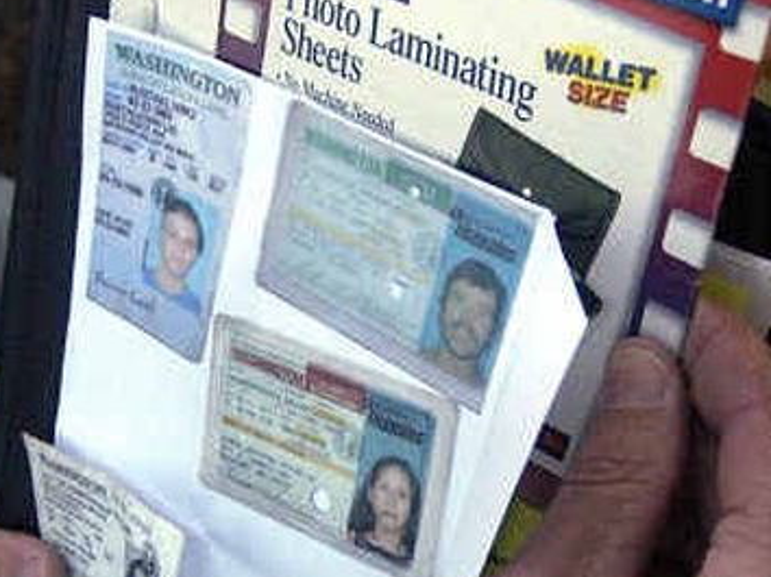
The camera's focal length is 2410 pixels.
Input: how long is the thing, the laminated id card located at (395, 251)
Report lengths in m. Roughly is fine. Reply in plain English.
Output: End to end, the laminated id card located at (395, 251) spans about 0.08 m.
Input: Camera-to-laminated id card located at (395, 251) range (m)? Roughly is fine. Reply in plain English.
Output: From the lens, the laminated id card located at (395, 251) is about 0.68 m away.
